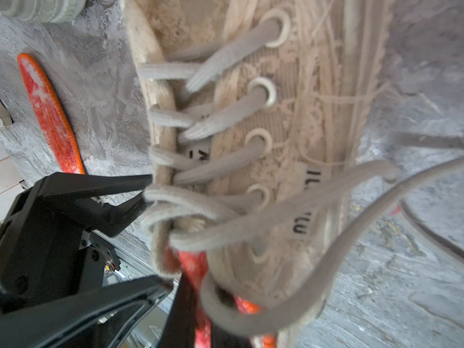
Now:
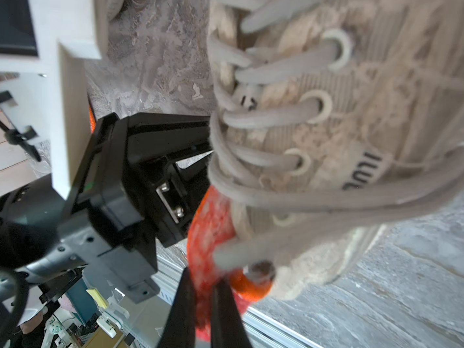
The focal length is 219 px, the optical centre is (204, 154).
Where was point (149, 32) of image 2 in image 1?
[121, 35]
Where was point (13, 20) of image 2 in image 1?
moved
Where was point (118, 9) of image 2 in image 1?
[81, 6]
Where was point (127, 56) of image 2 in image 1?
[98, 61]
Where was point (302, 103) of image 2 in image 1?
moved
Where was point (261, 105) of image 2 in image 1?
moved
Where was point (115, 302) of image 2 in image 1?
hidden
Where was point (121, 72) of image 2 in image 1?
[94, 79]
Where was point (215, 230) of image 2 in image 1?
moved
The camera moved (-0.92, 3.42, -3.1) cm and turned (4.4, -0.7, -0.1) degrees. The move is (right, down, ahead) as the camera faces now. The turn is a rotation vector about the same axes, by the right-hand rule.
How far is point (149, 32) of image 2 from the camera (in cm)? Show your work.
Same point in image 1: (121, 35)
Lens distortion: small, but non-square pixels can throw off triangulation
Estimated depth ≈ 19.8 cm
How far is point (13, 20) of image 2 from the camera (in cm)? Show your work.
Same point in image 1: it moved, so can't triangulate
Estimated depth ≈ 7.3 cm
